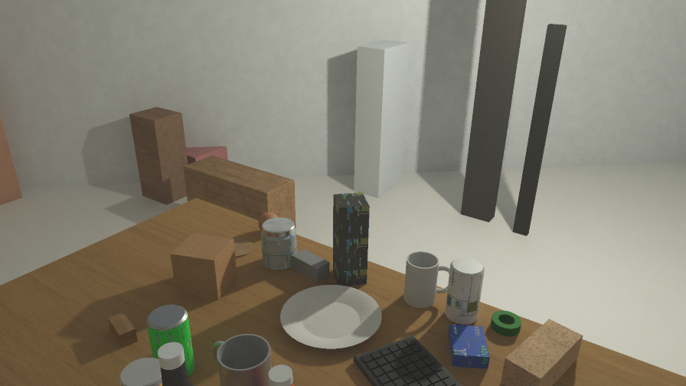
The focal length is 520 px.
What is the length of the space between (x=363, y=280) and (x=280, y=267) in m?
0.195

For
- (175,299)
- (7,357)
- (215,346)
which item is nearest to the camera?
(215,346)

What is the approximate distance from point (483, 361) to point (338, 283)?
36.1cm

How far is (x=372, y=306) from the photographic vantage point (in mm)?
1075

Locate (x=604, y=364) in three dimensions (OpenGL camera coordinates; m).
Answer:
(0.477, -0.312, -0.953)

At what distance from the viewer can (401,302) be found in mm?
1113

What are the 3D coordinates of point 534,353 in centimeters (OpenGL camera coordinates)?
(32.9, -27.5, -89.6)

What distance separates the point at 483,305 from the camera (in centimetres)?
110.9

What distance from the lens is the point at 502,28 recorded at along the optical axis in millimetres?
2697

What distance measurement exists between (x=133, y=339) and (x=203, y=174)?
6.115 ft

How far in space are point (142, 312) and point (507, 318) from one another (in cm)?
74.3

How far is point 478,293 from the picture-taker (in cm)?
102.0

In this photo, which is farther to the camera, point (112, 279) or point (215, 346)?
point (112, 279)

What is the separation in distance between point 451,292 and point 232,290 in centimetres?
47.0

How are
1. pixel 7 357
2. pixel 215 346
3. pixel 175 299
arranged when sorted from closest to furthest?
1. pixel 215 346
2. pixel 7 357
3. pixel 175 299

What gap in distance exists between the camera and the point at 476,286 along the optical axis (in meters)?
1.008

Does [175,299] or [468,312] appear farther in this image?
[175,299]

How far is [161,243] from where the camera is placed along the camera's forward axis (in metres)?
1.327

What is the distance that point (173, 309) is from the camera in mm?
887

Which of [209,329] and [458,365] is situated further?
[209,329]

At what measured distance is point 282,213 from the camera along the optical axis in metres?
2.687

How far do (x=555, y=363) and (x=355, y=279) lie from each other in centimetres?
44.6

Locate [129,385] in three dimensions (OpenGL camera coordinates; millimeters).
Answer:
(-306, -276, -750)
